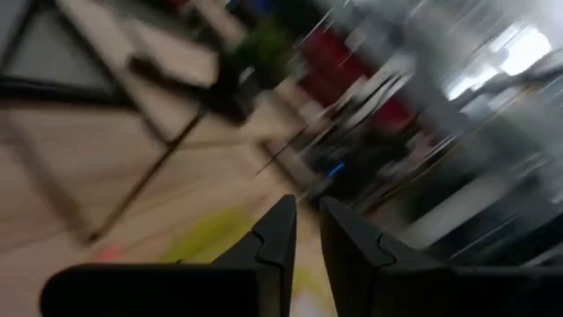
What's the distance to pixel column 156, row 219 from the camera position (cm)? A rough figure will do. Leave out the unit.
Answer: 37
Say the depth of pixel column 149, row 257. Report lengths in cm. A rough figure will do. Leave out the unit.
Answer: 33
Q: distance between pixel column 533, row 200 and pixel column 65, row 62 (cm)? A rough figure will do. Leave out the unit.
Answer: 423
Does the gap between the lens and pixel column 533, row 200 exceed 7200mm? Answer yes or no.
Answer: no
